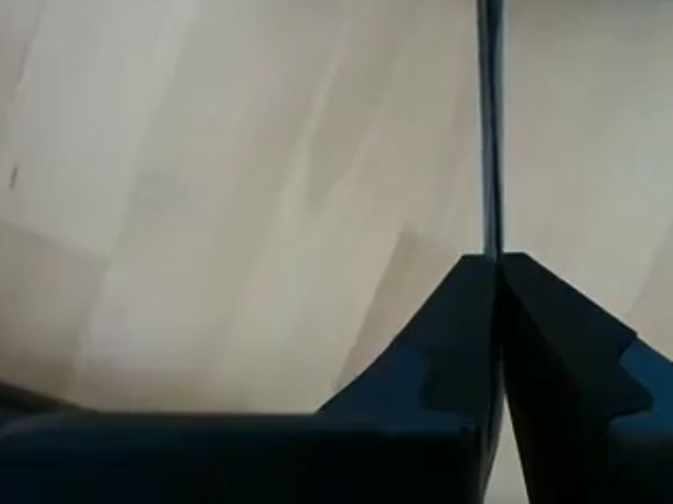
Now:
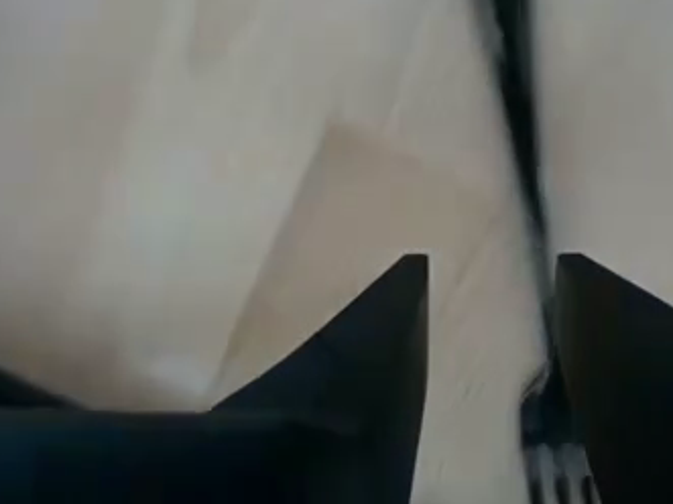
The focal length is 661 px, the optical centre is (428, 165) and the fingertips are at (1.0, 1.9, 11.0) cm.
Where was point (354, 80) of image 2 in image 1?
[417, 206]
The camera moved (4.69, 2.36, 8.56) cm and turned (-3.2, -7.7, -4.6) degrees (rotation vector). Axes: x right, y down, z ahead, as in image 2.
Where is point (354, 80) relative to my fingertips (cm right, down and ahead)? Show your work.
In image 1: (417, 206)
Lens distortion: small
Corrected for the turn = (417, 206) rotated by (3.2, 7.7, 4.6) degrees = (504, 172)
Parallax in x = 504 - 354 = 150 px
Pixels from centre = 504 - 428 = 76 px
Depth = (focal length × move right - pixels from centre × move ahead) / parallax = (661 × 4.69 - 76 × 8.56) / 150 = (3100.09 - 650.56) / 150 = 2449.53 / 150 = 16.3 cm
Right of the camera = (x - centre x) × depth / focal length = (354 - 428) × 16.3 / 661 = -1.8 cm
Down from the camera = (y - centre y) × depth / focal length = (80 - 165) × 16.3 / 661 = -2.1 cm
From the fingertips = (right, down, depth) - fingertips = (-1.8, -2.1, 16.3) - (1.0, 1.9, 11.0) = (-2.8, -4.0, 5.3) cm
Between the fingers? no
